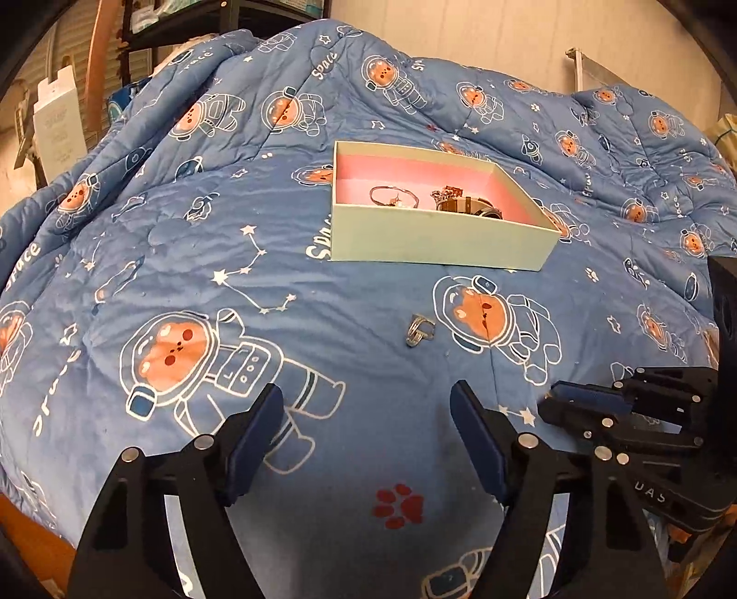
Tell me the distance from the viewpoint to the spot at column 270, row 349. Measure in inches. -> 5.7 inches
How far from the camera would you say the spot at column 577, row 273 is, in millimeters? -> 236 millimeters
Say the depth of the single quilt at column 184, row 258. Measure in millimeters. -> 191 millimeters
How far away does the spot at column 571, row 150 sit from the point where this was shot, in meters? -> 0.439 meters
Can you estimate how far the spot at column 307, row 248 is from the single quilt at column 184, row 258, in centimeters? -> 10.3 centimeters
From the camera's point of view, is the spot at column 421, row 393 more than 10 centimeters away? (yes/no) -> yes
